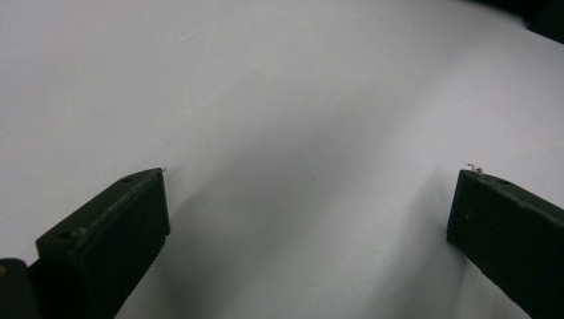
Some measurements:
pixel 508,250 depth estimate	6.9 cm
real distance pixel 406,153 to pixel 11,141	16.3 cm
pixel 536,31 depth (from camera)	14.3 cm
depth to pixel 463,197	8.2 cm
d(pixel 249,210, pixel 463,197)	6.9 cm
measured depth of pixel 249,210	10.7 cm
